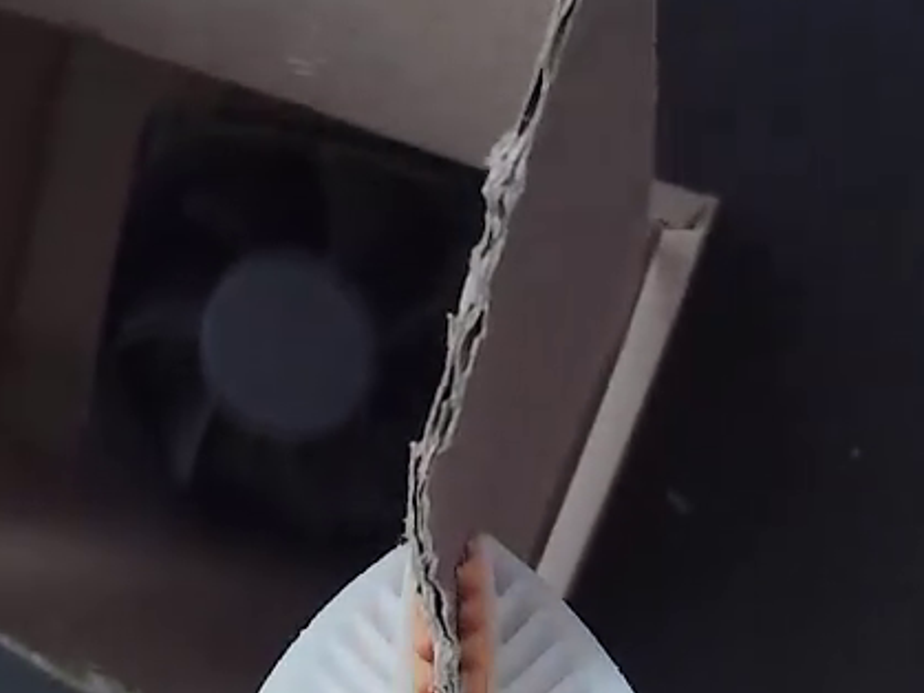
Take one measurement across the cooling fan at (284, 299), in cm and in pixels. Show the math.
Actual size ≈ 9.8 cm
Opposite edges: (233, 522), (324, 133)
Apparent size = sqrt((324 - 233)^2 + (522 - 133)^2) = 400 px
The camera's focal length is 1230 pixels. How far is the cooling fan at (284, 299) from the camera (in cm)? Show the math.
Depth = focal length * actual size / apparent size = 1230 * 9.8 / 400 = 30.1 cm
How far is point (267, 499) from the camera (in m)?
0.294
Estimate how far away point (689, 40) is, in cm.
26.4
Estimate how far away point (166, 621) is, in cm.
25.9
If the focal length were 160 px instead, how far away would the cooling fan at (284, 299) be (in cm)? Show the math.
Depth = focal length * actual size / apparent size = 160 * 9.8 / 400 = 3.9 cm
